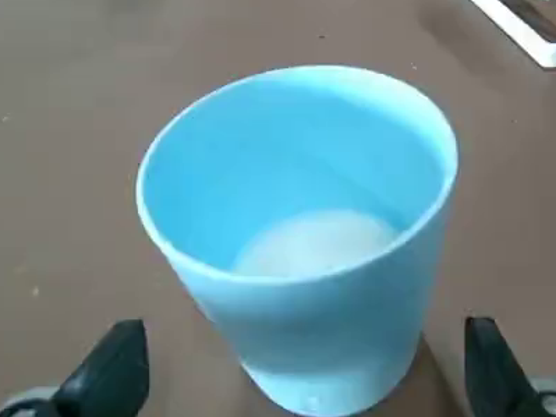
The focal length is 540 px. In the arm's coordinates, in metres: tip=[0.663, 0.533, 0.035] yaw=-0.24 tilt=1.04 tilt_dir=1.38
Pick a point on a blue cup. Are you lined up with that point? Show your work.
Blue cup: pixel (310, 254)
Going straight down, the gripper lands at: (322, 372)
Error right in the picture ~ 0.000 m
Error up in the picture ~ 0.021 m
Picture right, in the arm's axes = (cos(yaw), sin(yaw)) = (cos(-0.24), sin(-0.24)) = (0.971, -0.238)
Picture up, in the arm's axes = (-sin(yaw), cos(yaw)) = (0.238, 0.971)
Move = error right * picture right + error up * picture up = 0.000 * (0.971, -0.238) + 0.021 * (0.238, 0.971) = (0.005, 0.020) m
New position = tip + move = (0.663, 0.533) + (0.005, 0.020) = (0.668, 0.553) m
Distance to move = sqrt(0.005**2 + 0.020**2) = 0.021 m
Lined up (within 0.02 m)? 0.021 >= 0.02, so no
